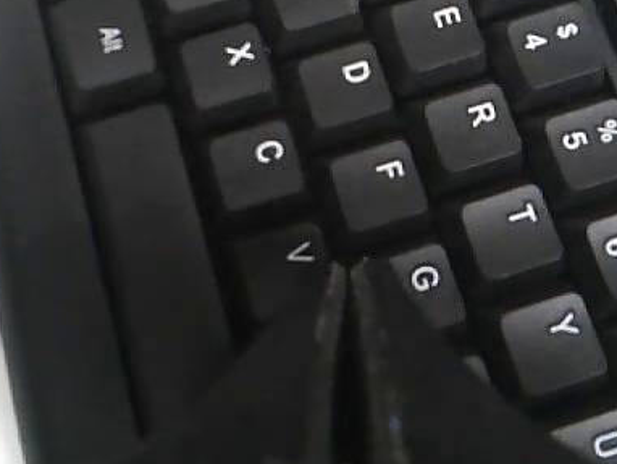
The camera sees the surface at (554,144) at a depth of 5.4 inches.
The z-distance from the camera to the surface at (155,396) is 5.3 inches.
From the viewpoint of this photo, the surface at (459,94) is 5.5 inches away.
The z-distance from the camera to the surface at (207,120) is 5.6 inches.
